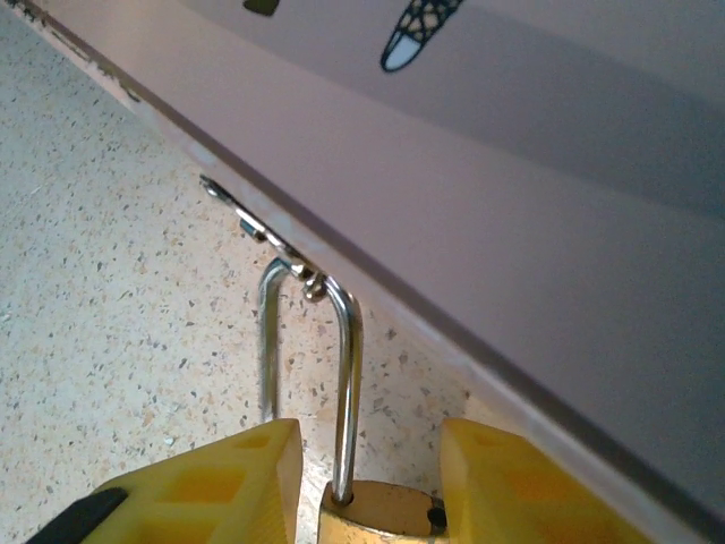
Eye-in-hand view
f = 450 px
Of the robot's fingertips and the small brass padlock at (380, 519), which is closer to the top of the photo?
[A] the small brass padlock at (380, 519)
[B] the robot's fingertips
B
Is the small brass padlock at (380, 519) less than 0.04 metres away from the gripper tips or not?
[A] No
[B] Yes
B
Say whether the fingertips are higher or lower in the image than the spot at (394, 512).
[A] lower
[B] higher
B
